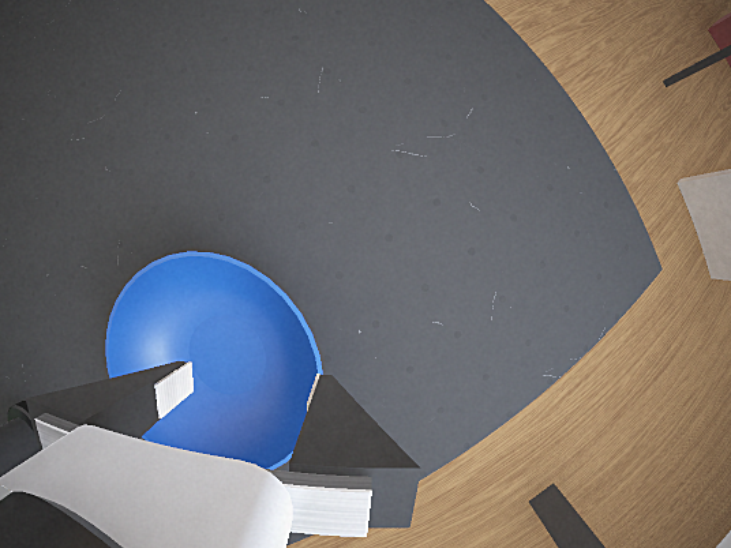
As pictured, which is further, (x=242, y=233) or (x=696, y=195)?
(x=696, y=195)

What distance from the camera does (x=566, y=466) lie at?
1199 mm

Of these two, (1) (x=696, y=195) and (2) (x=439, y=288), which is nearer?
(2) (x=439, y=288)

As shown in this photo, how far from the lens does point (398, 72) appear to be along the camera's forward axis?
255mm

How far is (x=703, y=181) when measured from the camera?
0.979m

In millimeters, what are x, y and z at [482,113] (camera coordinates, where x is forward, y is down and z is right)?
(259, -133, 99)

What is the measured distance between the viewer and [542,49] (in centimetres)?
109.1

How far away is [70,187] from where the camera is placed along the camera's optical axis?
0.249m

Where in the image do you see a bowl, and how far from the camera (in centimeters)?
(225, 353), 26.0 centimeters

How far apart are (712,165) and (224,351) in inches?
89.91

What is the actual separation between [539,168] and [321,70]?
0.200 meters

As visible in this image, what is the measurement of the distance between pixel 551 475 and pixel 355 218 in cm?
155.2

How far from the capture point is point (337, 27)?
250 mm

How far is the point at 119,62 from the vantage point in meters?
0.243

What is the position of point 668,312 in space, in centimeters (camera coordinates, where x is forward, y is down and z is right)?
(117.5, 16.5, 141.0)

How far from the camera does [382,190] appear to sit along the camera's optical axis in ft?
0.853

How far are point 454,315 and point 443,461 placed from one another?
13.4cm
